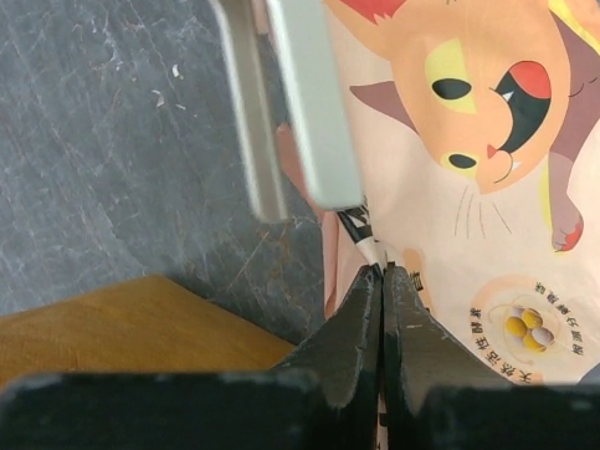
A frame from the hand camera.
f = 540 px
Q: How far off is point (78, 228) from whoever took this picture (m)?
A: 0.458 metres or so.
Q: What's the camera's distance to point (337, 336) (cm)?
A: Roughly 9.5 centimetres from the viewpoint.
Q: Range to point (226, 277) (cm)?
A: That's 39.1 centimetres.
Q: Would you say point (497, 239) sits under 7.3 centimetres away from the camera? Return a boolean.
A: false
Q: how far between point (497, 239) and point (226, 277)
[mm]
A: Roughly 248 millimetres in a straight line.
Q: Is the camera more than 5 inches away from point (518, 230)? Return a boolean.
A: true
